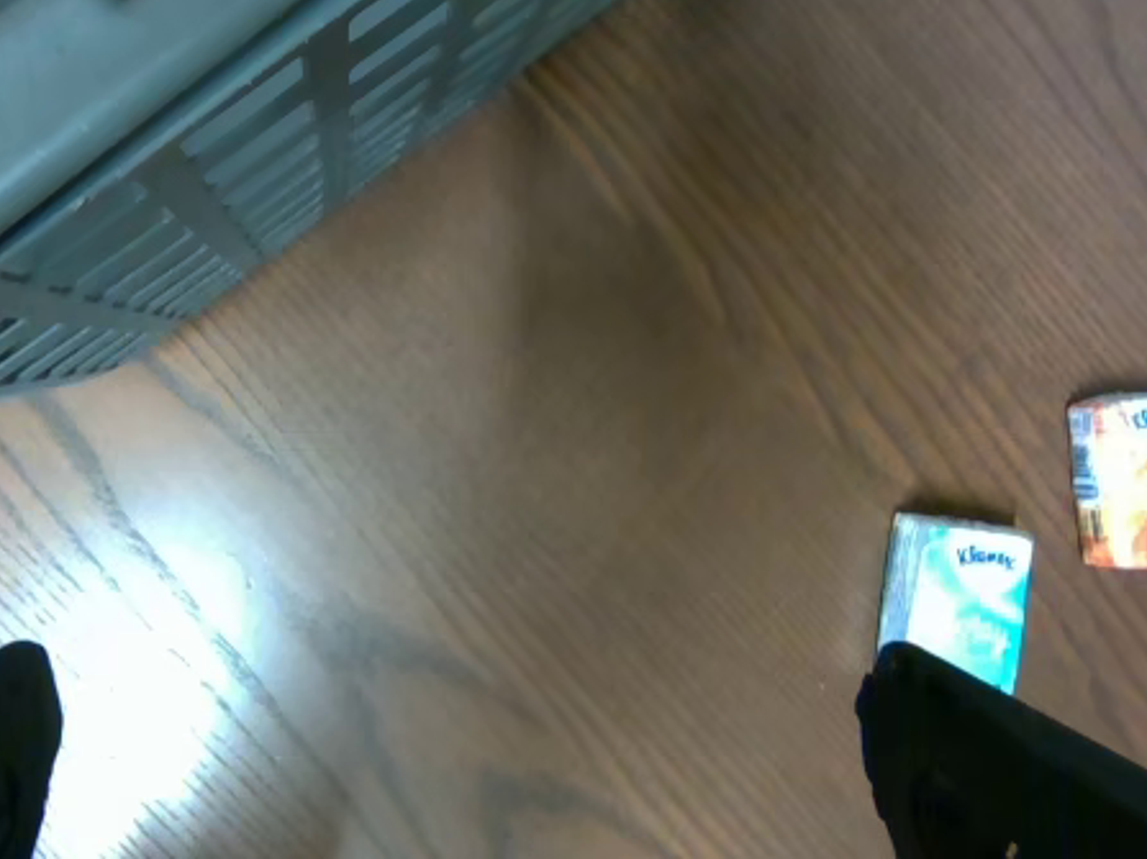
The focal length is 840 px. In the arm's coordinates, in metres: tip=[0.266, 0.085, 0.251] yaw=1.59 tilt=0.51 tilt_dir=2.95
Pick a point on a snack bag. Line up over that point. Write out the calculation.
Snack bag: pixel (1145, 434)
Going straight down, the gripper lands at: (380, 505)
Error right in the picture ≈ 0.327 m
Error up in the picture ≈ 0.032 m
Picture right, in the arm's axes = (cos(yaw), sin(yaw)) = (cos(1.59), sin(1.59)) = (-0.019, 1.000)
Picture up, in the arm's axes = (-sin(yaw), cos(yaw)) = (-1.000, -0.019)
Move = error right × picture right + error up × picture up = 0.327 × (-0.019, 1.000) + 0.032 × (-1.000, -0.019) = (-0.038, 0.326) m
Goal = tip + move = (0.266, 0.085) + (-0.038, 0.326) = (0.228, 0.411) m
Length of the move = √((-0.038)² + 0.326²) = 0.328 m
Lined up already (within 0.02 m)? 0.328 ≥ 0.02, so no
